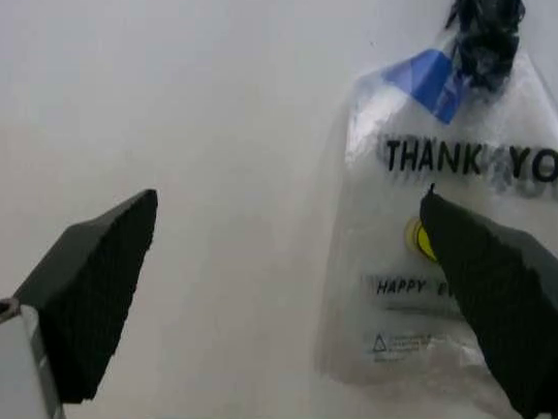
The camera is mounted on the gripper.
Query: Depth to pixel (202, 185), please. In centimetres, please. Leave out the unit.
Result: 47.1
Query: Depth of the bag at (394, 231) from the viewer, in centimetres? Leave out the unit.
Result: 45.9
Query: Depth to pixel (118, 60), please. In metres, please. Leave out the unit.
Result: 0.426
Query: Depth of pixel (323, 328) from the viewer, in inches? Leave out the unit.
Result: 18.3
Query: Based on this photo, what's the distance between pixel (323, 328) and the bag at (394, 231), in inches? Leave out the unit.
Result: 5.4
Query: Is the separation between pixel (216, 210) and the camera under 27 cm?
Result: no
